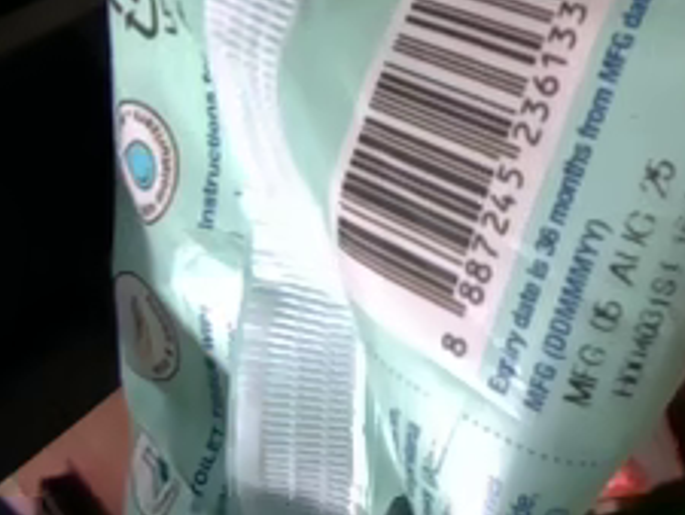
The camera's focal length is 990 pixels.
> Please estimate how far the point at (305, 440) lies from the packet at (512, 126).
approx. 0.048 meters
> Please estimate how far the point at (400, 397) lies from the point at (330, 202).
approx. 0.017 meters
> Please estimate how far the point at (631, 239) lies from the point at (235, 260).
approx. 0.056 meters
